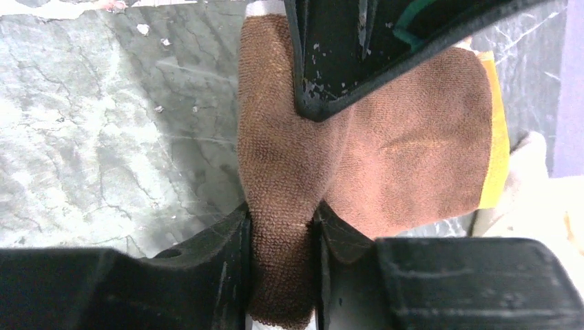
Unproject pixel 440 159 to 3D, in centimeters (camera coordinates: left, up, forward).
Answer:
(-9.6, 0.3, 19.9)

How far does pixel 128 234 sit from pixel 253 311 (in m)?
0.061

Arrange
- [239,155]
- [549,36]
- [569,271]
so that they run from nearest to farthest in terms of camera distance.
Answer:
[239,155], [569,271], [549,36]

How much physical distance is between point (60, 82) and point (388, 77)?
11.1 centimetres

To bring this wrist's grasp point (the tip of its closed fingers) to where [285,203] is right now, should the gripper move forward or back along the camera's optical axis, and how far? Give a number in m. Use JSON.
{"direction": "back", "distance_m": 0.036}

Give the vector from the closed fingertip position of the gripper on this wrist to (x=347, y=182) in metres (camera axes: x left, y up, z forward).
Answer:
(-0.033, 0.008, 0.017)

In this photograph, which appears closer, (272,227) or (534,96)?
(272,227)

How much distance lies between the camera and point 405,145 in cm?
19.1

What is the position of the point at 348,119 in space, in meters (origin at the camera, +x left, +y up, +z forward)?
(-0.025, 0.021, 0.146)

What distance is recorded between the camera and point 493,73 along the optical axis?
201 millimetres

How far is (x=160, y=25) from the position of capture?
118mm

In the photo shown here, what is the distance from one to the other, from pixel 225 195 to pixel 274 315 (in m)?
0.060

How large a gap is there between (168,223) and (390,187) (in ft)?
0.431

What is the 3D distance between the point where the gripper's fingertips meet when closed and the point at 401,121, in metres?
0.090

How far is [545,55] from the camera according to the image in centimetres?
36.3

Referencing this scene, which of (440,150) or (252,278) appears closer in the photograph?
(252,278)

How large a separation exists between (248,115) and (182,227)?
6.0 centimetres

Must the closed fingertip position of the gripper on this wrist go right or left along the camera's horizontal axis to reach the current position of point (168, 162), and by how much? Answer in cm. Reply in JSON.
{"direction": "left", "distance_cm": 5.0}

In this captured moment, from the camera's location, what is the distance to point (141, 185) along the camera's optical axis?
0.123m

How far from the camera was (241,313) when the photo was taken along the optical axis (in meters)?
0.092

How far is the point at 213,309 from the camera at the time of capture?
6.3cm

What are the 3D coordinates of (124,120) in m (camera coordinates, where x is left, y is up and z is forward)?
(0.068, 0.017, 0.116)

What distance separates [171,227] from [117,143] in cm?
4.2

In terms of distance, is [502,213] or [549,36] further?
[549,36]

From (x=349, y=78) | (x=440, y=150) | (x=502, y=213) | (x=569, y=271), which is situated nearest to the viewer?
(x=349, y=78)

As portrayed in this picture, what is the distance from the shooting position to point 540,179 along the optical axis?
284 millimetres

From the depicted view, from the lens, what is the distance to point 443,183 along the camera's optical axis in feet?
0.672
